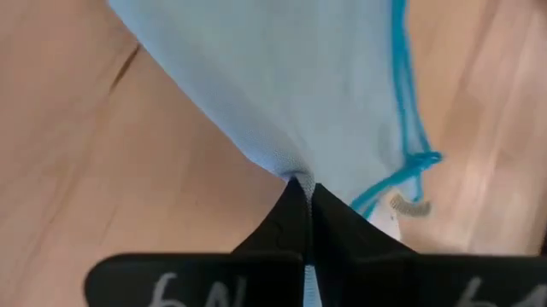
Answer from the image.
> How far back from the lens is the pale blue towel near column 282, row 101 (centimeters)? Reply in plain English.
Close to 17.5 centimeters.
> What's the distance from my viewpoint to the spot at pixel column 20, row 111 (centimeters)? Reply in plain English.
11.9 centimeters.
> What's the depth of the spot at pixel column 278, row 47 in this frame (centimeters)? Reply in plain English.
It's 17.0 centimeters away.
